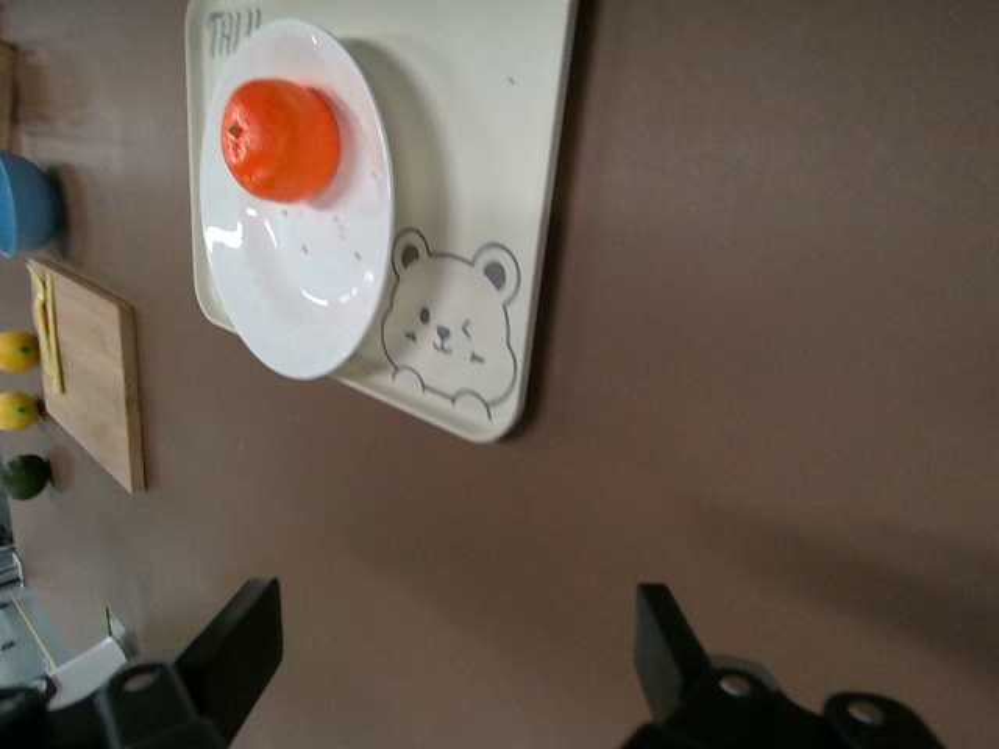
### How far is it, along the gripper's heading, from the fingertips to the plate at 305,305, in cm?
Around 30.1 cm.

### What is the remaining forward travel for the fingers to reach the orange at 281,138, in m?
Around 0.214 m.

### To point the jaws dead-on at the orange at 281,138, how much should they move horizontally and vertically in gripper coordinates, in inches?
4.7 in to the left / 7.0 in up.

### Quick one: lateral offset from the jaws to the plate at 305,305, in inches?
5.3 in to the left.

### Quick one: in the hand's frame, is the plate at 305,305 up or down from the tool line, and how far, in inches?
3.1 in up.

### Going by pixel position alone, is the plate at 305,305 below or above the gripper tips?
Above.

